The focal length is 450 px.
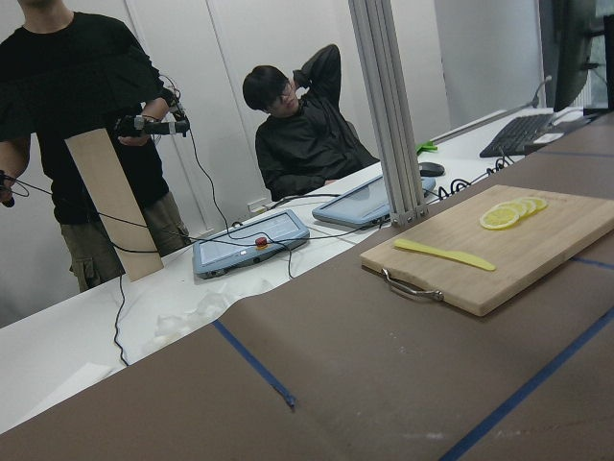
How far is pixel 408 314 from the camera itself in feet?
1.840

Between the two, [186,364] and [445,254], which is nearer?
[186,364]

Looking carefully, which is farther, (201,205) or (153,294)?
(201,205)

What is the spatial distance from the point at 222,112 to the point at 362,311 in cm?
220.6

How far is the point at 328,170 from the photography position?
1.937 meters

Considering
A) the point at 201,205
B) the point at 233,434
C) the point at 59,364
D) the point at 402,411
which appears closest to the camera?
the point at 402,411

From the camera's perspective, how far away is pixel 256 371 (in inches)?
21.08

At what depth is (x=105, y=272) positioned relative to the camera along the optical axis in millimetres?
1525

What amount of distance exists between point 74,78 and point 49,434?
82.2 cm

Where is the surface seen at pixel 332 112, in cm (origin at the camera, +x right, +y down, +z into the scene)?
(11.6, -55.9, 207.6)

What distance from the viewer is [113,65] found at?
1071 mm

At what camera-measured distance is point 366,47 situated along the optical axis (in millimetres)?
683

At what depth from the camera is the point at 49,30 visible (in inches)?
53.51

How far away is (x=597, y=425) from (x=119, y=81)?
3.712 feet

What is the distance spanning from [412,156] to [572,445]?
0.524m

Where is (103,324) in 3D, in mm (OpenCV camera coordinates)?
(-460, 205, 1004)

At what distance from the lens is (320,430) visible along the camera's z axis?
0.427 meters

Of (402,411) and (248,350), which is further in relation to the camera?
(248,350)

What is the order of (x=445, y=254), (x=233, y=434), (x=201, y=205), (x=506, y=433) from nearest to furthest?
(x=506, y=433)
(x=233, y=434)
(x=445, y=254)
(x=201, y=205)

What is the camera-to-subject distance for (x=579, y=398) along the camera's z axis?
38.5 cm

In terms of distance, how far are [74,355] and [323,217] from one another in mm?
665

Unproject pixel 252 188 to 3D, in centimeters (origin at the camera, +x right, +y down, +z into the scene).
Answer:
(-33.8, -27.4, 275.8)

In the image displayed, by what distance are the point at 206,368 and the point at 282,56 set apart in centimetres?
245.8
